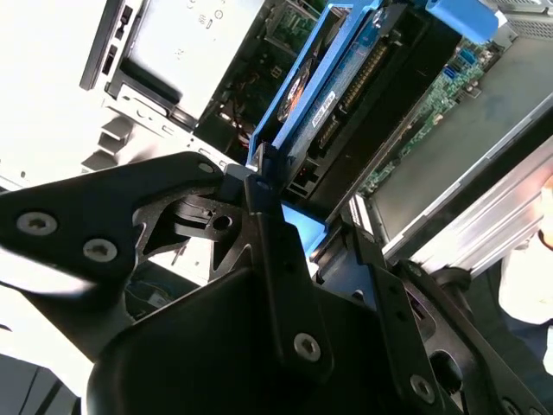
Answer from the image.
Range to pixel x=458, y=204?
approx. 12.9 in
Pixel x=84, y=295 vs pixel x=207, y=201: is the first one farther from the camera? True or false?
false
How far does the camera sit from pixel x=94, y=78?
approx. 11.5 in
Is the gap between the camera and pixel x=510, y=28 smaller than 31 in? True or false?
true
